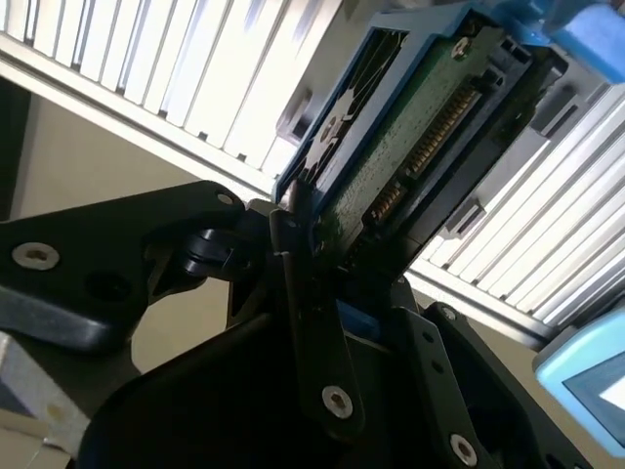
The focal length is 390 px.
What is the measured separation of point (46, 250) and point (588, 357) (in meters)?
0.492

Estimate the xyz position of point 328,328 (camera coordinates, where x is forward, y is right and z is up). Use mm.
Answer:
(78, 3, -18)

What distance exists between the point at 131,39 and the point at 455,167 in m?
0.328

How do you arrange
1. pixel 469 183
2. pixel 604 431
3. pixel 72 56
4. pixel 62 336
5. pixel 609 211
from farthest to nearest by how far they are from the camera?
pixel 604 431 > pixel 609 211 > pixel 72 56 > pixel 469 183 > pixel 62 336

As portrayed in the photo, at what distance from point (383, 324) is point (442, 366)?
0.023 metres

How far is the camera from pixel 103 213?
8.0cm

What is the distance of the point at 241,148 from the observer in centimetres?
36.1

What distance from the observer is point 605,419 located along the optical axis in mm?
447

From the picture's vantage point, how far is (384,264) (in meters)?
0.110

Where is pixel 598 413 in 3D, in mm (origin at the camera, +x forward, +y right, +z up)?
(443, 330, -204)

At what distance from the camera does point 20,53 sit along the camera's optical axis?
0.332 metres

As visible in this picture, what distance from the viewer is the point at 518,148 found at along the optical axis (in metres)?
0.337

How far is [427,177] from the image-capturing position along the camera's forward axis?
0.100 metres

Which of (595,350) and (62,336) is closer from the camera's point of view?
(62,336)

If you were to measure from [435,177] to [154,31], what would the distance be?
0.313 meters

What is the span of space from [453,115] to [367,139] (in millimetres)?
31

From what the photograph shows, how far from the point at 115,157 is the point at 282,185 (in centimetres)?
125.6

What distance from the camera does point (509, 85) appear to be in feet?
0.291

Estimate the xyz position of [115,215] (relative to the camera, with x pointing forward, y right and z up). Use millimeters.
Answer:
(81, -42, 5)

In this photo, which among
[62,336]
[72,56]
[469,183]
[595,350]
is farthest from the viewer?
[595,350]

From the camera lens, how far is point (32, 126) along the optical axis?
1.212 meters

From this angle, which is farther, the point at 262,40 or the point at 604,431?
the point at 604,431

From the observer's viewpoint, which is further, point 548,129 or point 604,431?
point 604,431
